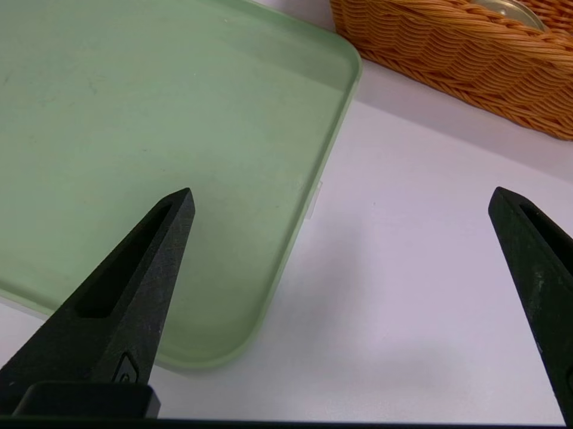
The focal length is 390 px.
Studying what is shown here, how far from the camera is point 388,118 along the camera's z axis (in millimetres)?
298

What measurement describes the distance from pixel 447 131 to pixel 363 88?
0.247 ft

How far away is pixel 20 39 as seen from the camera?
288mm

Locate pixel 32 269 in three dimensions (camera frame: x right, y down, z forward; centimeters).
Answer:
(-14.0, 3.0, 22.0)

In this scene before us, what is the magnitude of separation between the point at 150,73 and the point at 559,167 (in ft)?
1.063

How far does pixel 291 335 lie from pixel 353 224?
3.26 inches

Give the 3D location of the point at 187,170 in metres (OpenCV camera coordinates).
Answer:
(-0.064, -0.029, 0.257)

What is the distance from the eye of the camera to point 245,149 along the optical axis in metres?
0.269

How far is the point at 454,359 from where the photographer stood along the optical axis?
0.222 m

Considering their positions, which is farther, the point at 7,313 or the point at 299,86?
the point at 299,86

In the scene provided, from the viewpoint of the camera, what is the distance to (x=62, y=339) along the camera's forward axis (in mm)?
69

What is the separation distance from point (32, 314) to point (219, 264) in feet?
0.329

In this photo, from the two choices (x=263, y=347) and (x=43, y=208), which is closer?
(x=263, y=347)

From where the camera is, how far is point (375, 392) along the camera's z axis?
0.689 ft

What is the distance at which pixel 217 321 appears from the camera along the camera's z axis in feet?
0.713

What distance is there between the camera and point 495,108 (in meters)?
0.306

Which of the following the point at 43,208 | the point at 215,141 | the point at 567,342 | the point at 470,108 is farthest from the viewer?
the point at 470,108

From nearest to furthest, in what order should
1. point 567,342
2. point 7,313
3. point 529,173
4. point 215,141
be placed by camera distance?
point 567,342
point 7,313
point 215,141
point 529,173

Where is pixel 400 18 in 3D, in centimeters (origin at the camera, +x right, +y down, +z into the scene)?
(7.7, -13.3, 25.8)

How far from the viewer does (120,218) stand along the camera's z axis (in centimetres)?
23.8

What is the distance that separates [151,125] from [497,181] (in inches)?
10.00

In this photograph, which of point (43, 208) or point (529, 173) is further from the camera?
point (529, 173)

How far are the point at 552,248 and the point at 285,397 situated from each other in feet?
0.522
